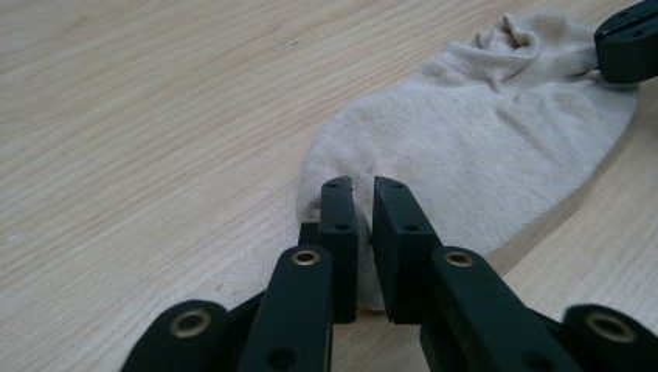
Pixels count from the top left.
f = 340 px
the sock at (x=480, y=132) depth value: 136mm
closest to lens, the surface at (x=477, y=48) or the surface at (x=452, y=213): the surface at (x=452, y=213)
lens-to-surface at (x=204, y=24) distance: 212mm
the surface at (x=225, y=45) z-depth: 198mm
depth margin the surface at (x=196, y=17) over the surface at (x=25, y=135): 55mm
the surface at (x=242, y=113) depth (from camera): 166mm
distance from the surface at (x=196, y=17) to the surface at (x=242, y=113): 99mm
